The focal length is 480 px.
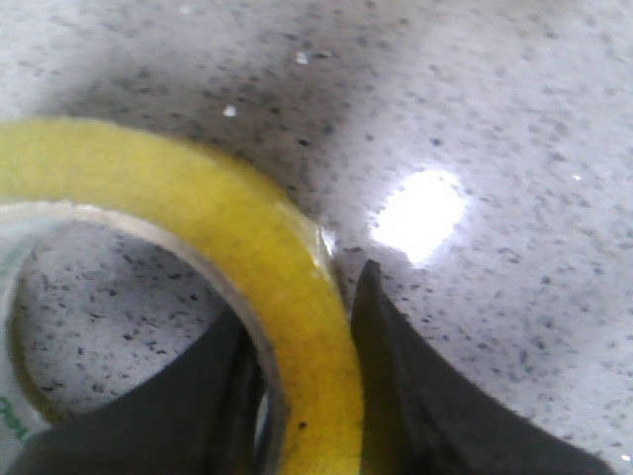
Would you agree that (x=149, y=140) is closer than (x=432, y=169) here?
Yes

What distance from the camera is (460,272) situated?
0.443 feet

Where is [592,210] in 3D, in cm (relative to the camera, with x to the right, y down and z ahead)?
(7.4, -0.1, 13.2)

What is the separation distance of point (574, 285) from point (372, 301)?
6.2 centimetres

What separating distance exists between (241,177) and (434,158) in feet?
0.215

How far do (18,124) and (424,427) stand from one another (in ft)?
0.270

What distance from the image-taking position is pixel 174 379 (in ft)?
0.252

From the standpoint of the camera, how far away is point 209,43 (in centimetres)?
13.2

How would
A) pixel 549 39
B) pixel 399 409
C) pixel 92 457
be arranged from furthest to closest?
1. pixel 549 39
2. pixel 399 409
3. pixel 92 457

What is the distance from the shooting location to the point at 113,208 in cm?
8.4

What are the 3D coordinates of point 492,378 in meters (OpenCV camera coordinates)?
(0.049, 0.046, 0.137)

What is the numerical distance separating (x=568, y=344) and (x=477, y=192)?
5.0 centimetres

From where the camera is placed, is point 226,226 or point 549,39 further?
point 549,39

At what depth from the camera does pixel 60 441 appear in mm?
61

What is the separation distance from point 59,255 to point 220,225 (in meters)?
0.078

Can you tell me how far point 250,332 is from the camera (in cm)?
9.0

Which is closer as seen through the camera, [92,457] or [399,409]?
[92,457]

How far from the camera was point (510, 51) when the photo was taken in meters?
0.130

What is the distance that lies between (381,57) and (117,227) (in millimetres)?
82

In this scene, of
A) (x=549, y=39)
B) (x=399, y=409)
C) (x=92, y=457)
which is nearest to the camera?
(x=92, y=457)

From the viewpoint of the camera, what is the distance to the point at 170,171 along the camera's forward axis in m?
0.085

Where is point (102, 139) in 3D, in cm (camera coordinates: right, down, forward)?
(-3.7, -1.3, 8.5)

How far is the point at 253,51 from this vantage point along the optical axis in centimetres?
13.2
